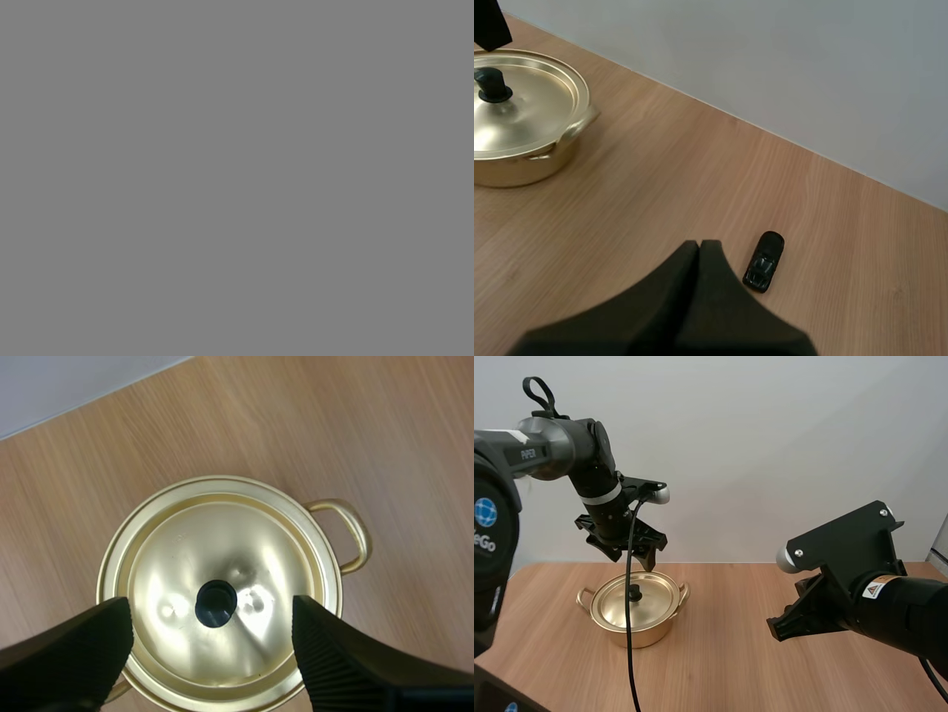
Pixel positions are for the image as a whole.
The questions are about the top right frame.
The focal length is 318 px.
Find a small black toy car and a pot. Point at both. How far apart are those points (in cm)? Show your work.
Small black toy car: pixel (763, 271), depth ≈ 32.2 cm
Pot: pixel (515, 126), depth ≈ 29.4 cm
Gap in the image plane ≈ 27.6 cm
Depth gap = 32.2 − 29.4 = 2.8 cm
Distance = √(gap in the image plane² + depth gap²) = √(27.6² + 2.8²) = 27.7 cm
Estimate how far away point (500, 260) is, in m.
0.28
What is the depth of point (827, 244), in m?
0.38
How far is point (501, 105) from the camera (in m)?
0.30
